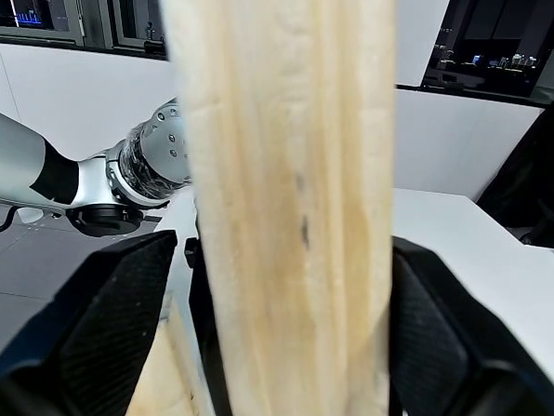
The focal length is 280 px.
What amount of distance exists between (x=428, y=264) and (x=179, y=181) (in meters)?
0.26

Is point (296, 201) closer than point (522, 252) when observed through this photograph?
Yes

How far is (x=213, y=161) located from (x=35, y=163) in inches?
11.38

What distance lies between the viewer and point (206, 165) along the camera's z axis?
0.06m

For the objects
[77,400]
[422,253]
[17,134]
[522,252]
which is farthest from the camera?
[522,252]

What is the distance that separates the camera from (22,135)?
0.831 feet

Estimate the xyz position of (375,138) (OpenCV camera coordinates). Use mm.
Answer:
(21, -15, 63)

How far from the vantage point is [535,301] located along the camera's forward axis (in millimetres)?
468

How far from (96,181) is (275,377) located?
1.021ft

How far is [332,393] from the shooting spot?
70 millimetres

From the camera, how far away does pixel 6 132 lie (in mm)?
239

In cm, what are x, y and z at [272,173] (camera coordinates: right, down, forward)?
(-0.1, -0.7, 6.1)

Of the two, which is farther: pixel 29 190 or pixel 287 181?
pixel 29 190

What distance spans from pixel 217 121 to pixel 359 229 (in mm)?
39

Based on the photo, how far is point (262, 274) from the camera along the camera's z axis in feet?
0.21

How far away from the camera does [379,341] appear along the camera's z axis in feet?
0.23

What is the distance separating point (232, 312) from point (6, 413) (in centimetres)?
4.3

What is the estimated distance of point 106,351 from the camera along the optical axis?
0.191 feet

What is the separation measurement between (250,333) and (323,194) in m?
0.04

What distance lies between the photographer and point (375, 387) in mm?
72

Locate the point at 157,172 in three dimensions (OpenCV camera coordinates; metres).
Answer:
(-0.116, -0.034, 0.273)

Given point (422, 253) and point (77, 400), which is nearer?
point (77, 400)

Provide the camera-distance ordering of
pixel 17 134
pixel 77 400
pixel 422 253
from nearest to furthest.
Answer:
pixel 77 400
pixel 422 253
pixel 17 134
